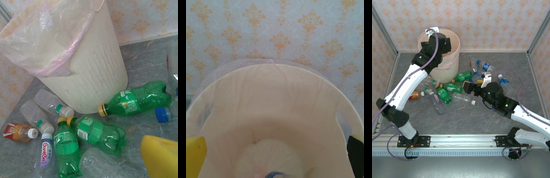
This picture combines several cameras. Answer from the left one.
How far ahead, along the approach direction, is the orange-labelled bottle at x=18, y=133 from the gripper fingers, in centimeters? 28.6 cm
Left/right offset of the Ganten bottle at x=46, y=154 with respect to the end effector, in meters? 0.055 m to the left
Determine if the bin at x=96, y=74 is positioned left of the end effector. no
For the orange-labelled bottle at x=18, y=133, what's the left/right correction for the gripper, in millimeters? 160 mm to the left
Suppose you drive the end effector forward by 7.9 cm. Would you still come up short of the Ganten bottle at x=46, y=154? yes
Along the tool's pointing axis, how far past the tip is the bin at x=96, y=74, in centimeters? 23.6 cm
